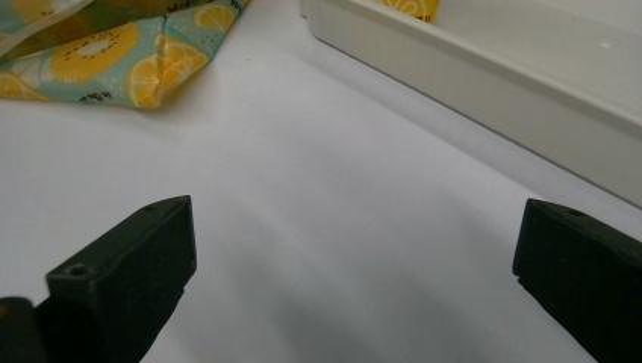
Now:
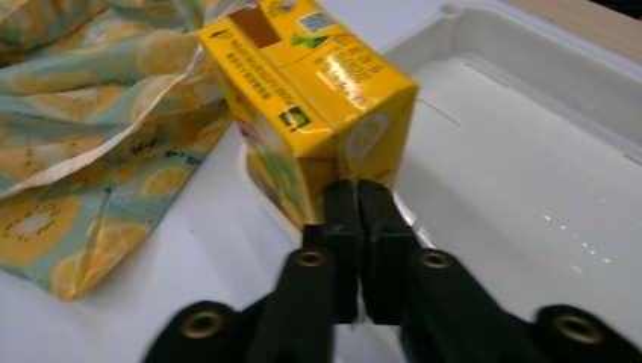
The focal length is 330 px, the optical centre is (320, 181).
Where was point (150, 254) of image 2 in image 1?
[211, 81]
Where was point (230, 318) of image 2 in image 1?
on the gripper
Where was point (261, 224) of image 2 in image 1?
[314, 47]
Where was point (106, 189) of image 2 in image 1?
[162, 15]
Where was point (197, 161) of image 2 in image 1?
[239, 7]
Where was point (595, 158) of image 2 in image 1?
out of view
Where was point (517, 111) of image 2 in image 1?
out of view
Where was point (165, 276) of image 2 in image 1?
[231, 93]
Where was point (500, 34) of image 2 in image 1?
out of view
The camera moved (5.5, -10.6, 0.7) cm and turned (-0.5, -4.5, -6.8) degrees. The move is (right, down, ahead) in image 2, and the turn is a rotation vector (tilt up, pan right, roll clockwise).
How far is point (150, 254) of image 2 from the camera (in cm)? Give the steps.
Match in image 1: (211, 81)
Lens distortion: small
With the camera's turn undone = (211, 81) rotated by (0.5, 4.5, 6.8) degrees = (251, 70)
Shift in y = 70 − 254 = -184 px
Pixels from centre = 70 − 181 = -111 px
Depth = (focal length × move down − pixels from centre × move ahead) ÷ shift = (330 × (-10.6) − (-111) × 0.7) ÷ (-184) = (-3498 − (-77.7)) ÷ (-184) = -3420.3 ÷ (-184) = 18.6 cm
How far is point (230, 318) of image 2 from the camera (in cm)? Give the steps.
Match in image 1: it moves with the camera, so can't triangulate
Depth ≈ 5.8 cm
